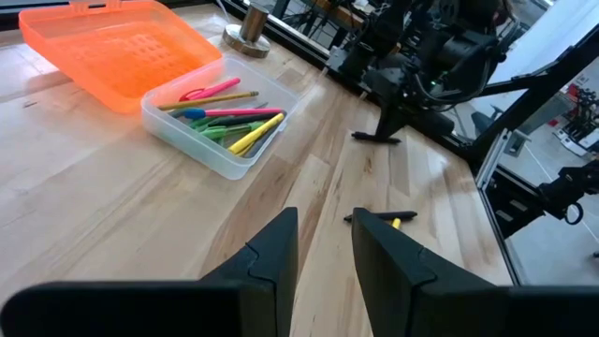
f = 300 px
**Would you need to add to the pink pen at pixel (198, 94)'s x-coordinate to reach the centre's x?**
Yes.

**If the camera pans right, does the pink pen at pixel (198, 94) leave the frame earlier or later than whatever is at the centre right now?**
Earlier.

